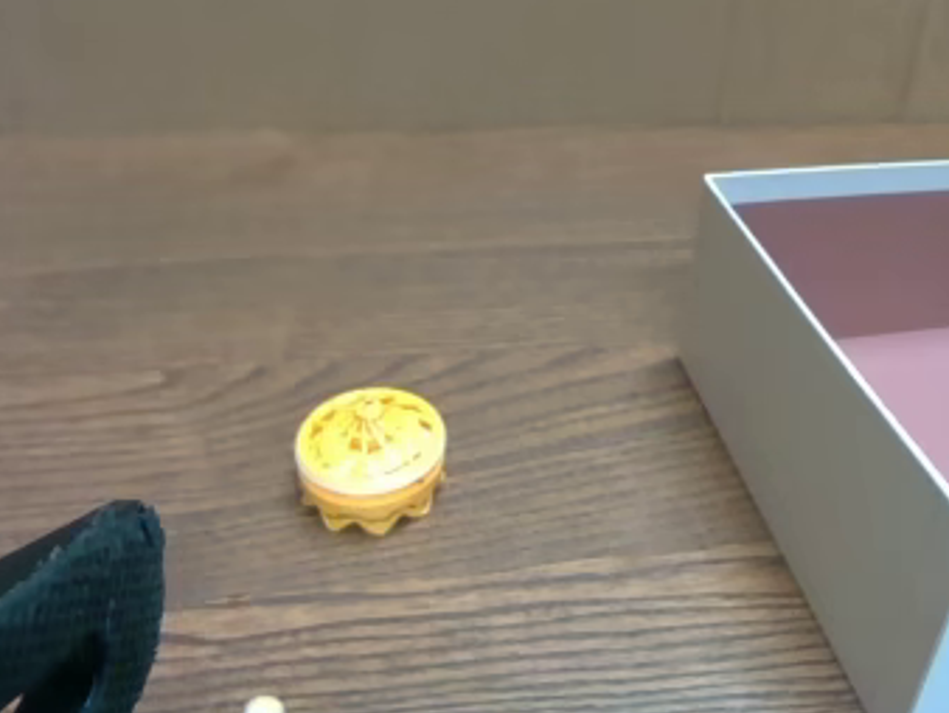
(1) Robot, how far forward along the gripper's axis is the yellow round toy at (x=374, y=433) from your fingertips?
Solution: 0.184 metres
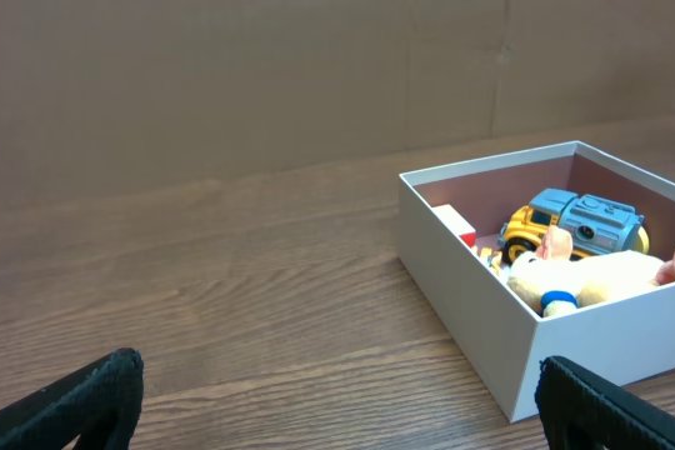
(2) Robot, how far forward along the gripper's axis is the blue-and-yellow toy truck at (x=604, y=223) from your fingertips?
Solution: 0.218 metres
